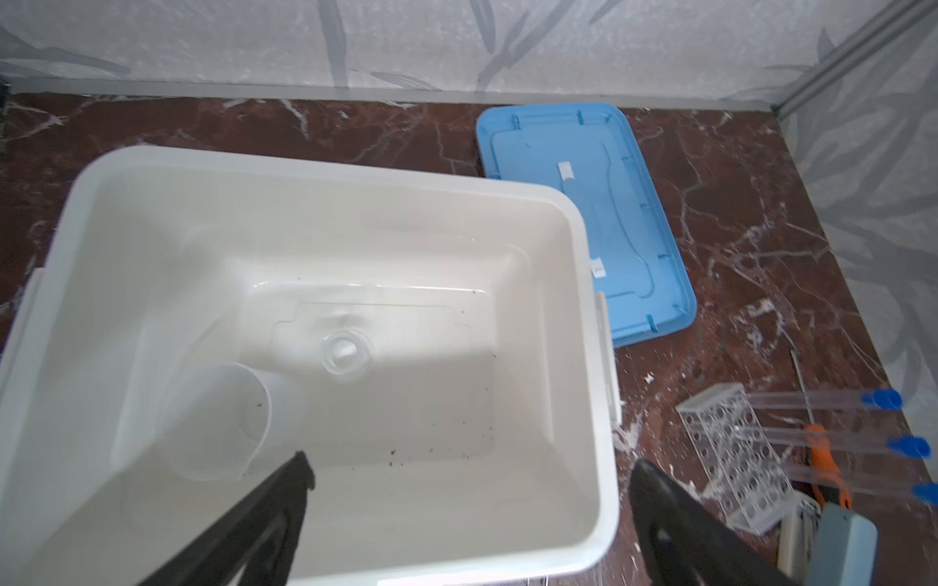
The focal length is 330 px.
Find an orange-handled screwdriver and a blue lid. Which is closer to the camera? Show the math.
Orange-handled screwdriver: at (822, 460), depth ~ 41.5 cm
Blue lid: at (568, 147), depth ~ 48.6 cm
Depths: 41.5 < 48.6
Closer: orange-handled screwdriver
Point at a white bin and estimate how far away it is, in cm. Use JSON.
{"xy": [216, 257], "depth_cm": 28.9}
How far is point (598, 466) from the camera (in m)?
0.208
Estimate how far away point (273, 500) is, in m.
0.079
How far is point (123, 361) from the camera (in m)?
0.210
